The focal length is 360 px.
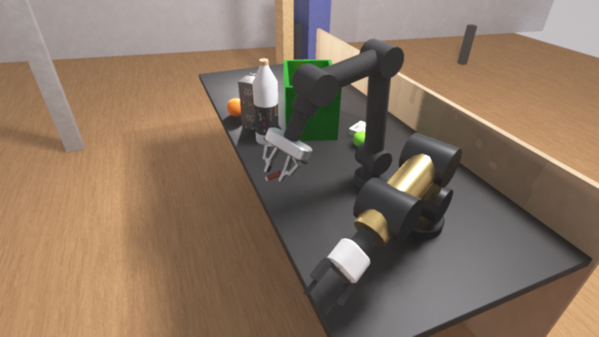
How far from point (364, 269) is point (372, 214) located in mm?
109

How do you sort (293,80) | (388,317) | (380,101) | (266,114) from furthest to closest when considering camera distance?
(266,114)
(380,101)
(293,80)
(388,317)

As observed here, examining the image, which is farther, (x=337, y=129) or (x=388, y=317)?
(x=337, y=129)

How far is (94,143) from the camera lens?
8.369 feet

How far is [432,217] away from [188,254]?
1216 millimetres

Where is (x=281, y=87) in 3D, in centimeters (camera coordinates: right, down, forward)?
(-9.4, -41.5, 183.6)

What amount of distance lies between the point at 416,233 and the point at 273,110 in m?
0.654

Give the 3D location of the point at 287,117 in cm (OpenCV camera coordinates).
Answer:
(-4.6, -18.9, 133.2)

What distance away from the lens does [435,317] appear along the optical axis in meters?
0.780

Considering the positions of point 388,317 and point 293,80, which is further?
point 293,80

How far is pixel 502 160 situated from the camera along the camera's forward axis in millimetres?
1111

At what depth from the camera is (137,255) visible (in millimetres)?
1712

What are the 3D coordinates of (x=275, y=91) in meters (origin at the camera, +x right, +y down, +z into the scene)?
(-0.086, -0.270, 1.266)

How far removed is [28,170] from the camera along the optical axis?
7.465 ft

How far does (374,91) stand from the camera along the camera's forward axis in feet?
3.153

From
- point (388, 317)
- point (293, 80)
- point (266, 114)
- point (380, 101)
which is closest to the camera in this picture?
point (388, 317)

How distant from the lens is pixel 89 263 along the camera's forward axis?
1.667 meters

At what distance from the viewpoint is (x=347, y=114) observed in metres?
1.591

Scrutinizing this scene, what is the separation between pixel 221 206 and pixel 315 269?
1.393 m

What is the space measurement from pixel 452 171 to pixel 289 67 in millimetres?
891

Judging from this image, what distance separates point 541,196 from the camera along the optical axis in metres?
1.016

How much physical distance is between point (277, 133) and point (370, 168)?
1.125ft
